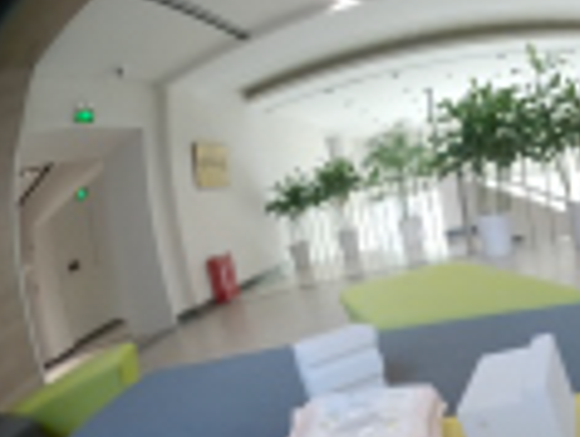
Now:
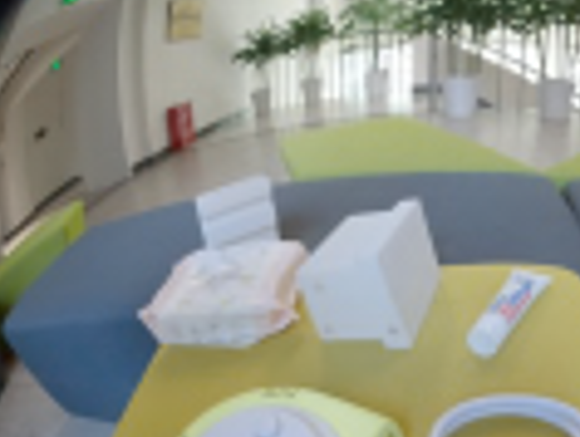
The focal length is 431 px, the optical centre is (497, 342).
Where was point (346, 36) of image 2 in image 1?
[373, 184]
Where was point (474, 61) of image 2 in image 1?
[502, 198]
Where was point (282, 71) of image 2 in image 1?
[316, 223]
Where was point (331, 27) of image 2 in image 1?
[357, 175]
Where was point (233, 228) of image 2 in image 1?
[341, 375]
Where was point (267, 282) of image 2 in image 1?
[414, 424]
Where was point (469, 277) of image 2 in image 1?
out of view
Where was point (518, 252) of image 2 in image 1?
out of view
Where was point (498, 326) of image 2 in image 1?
out of view
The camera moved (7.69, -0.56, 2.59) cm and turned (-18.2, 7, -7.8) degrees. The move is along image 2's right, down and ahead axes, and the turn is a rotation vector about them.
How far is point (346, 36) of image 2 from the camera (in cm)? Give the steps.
Same point in image 1: (373, 184)
Lens distortion: too large to triangulate
Depth by eye ≈ 415.4 cm
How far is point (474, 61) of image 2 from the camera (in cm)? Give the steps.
Same point in image 1: (502, 198)
Lens distortion: too large to triangulate
Depth by eye ≈ 367.1 cm
